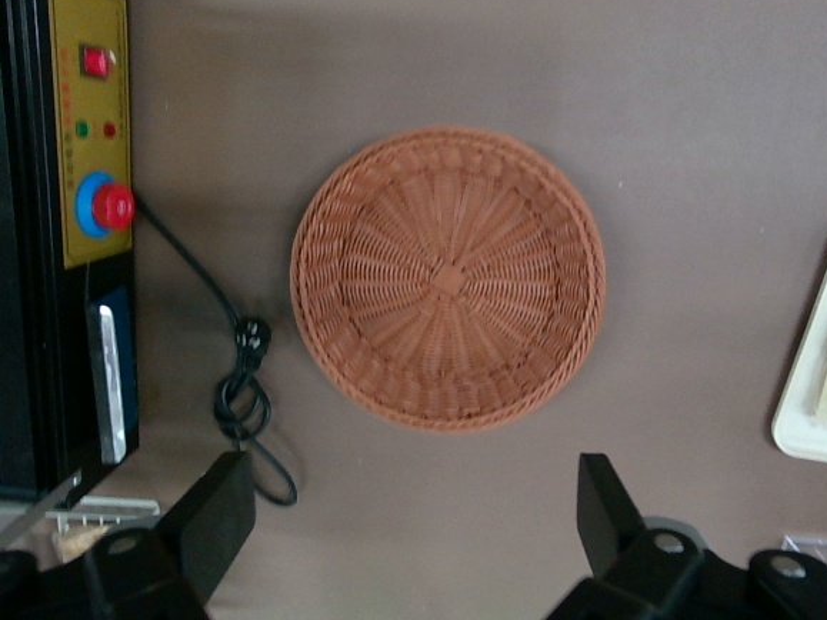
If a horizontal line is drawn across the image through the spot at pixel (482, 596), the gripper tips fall above it.
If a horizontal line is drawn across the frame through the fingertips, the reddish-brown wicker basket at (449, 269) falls above it.
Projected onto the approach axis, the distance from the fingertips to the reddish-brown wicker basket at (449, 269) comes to 393 mm.
